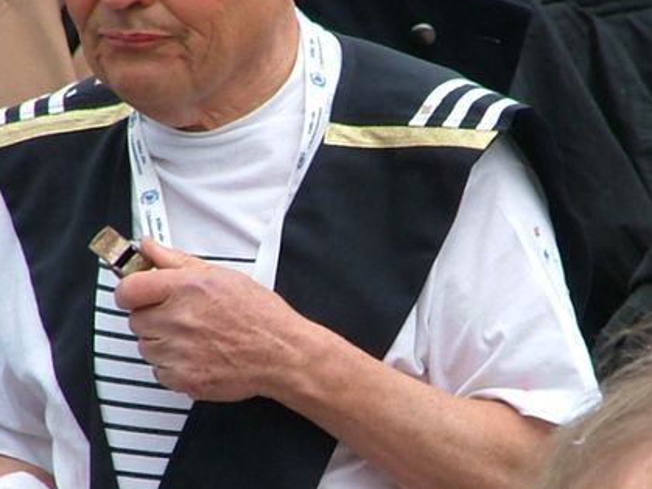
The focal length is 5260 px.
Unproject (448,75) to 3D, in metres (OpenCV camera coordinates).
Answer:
(0.17, -0.24, 7.34)

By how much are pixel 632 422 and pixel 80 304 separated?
1.74 meters

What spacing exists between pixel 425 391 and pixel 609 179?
3689 mm

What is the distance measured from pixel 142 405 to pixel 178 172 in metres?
0.36

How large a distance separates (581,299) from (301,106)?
21.0 inches

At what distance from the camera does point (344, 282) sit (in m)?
6.95

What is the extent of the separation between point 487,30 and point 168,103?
4.05 ft

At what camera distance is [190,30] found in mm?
6983

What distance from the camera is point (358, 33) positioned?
351 inches

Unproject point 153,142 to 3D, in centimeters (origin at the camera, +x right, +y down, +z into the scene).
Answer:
(-24, -14, 728)

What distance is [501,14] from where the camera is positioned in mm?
8115

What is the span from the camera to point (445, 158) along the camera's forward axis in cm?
701

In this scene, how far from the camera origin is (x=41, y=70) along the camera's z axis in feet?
33.1

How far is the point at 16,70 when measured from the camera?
1006 cm

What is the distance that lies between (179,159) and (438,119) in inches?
14.5

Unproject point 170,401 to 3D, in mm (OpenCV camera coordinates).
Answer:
(-208, 209, 7021)

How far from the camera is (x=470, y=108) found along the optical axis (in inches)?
280

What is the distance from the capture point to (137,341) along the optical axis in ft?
22.9
